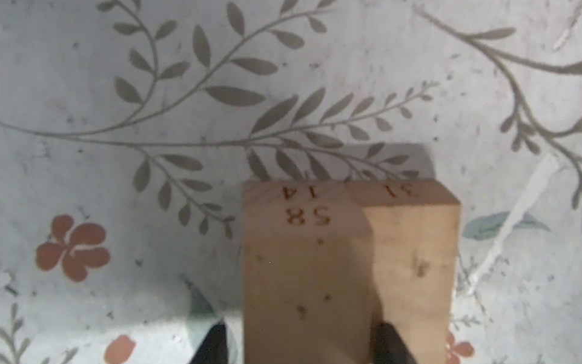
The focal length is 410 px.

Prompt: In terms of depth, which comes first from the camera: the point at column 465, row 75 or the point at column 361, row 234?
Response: The point at column 361, row 234 is in front.

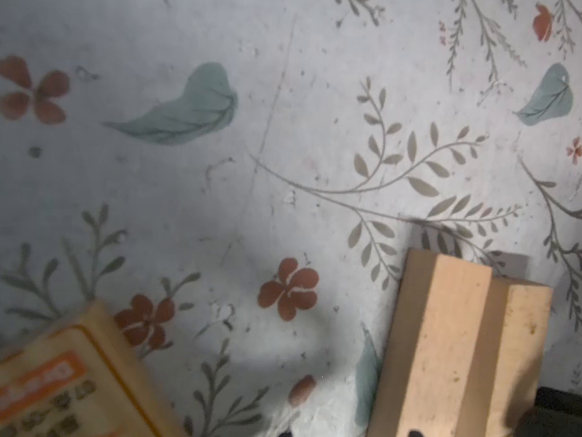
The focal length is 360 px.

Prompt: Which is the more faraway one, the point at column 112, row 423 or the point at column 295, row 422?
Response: Farther: the point at column 295, row 422

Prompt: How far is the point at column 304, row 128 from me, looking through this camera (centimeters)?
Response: Looks like 10.1 centimeters.

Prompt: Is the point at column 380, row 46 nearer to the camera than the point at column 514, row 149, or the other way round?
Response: It looks like the point at column 380, row 46 is nearer.

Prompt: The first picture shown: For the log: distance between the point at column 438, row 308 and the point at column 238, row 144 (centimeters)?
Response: Just about 6.0 centimeters.

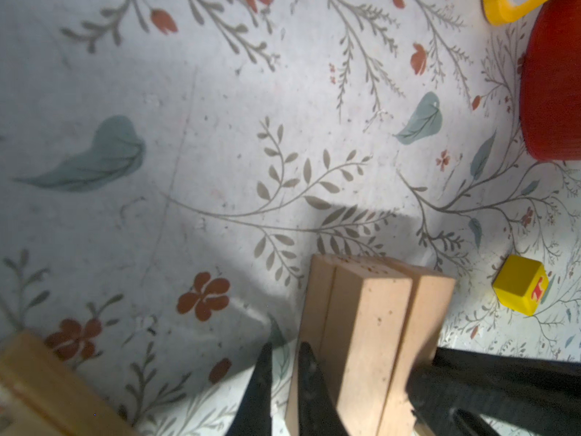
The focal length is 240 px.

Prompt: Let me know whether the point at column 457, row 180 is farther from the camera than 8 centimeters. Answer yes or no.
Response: Yes

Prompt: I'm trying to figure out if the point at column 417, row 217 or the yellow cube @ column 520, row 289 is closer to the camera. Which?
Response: The point at column 417, row 217.

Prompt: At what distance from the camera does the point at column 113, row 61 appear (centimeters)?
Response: About 6.2 centimeters from the camera.

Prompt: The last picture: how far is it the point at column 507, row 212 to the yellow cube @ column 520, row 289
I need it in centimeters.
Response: It comes to 5.1 centimeters.

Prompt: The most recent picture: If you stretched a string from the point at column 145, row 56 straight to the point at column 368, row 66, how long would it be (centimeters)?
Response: approx 8.0 centimeters

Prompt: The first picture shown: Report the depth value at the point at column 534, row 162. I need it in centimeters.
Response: That's 10.7 centimeters.

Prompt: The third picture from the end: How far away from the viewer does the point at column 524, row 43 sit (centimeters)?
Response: The point at column 524, row 43 sits about 9.5 centimeters away.

